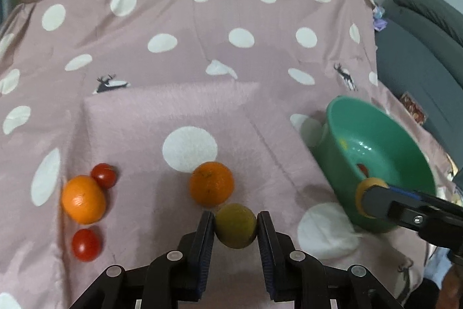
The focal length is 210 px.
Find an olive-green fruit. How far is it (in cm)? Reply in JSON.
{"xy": [236, 231], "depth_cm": 10.8}
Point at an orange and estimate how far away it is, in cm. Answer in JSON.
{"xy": [211, 183], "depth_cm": 18.5}
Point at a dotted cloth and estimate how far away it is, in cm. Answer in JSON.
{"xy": [171, 96], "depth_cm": 26.5}
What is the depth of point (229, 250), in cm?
18.2
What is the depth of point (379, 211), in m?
0.099
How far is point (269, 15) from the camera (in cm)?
47.1
